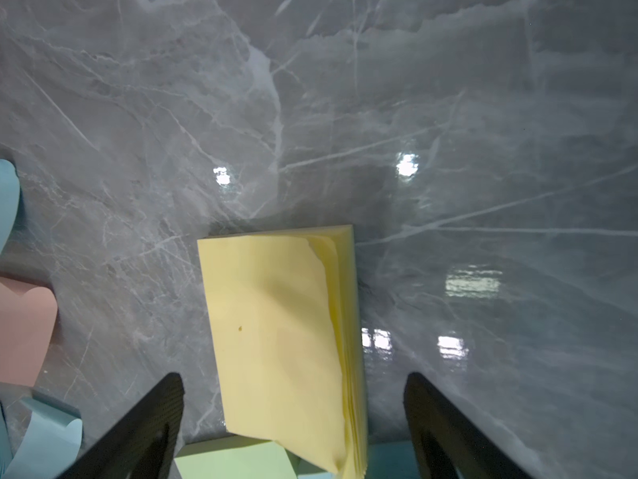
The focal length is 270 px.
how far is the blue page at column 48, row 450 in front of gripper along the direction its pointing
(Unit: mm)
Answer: Roughly 50 millimetres.
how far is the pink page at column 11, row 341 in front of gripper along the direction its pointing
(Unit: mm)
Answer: Roughly 75 millimetres.
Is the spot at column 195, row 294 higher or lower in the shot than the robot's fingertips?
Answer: Higher.
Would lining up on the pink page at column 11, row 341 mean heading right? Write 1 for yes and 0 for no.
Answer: 0
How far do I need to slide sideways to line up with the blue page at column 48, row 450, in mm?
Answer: Left by 189 millimetres.
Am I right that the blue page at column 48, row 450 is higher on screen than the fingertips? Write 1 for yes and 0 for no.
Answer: 0.
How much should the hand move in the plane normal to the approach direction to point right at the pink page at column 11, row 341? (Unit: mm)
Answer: Left by 203 millimetres; down by 62 millimetres.
